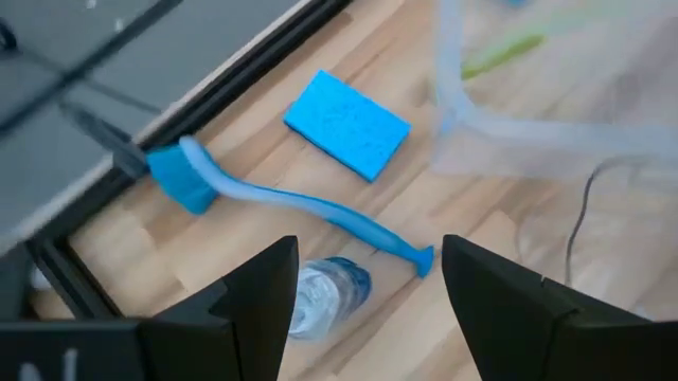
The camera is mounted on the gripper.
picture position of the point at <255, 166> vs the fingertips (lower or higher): Higher
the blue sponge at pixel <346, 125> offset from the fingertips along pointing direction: 22.3 centimetres
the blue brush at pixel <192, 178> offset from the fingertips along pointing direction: 18.4 centimetres
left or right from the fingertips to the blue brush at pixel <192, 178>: Left
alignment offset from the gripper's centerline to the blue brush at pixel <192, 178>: 14.0 centimetres to the left, then 3.3 centimetres down
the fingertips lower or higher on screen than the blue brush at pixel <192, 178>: Lower
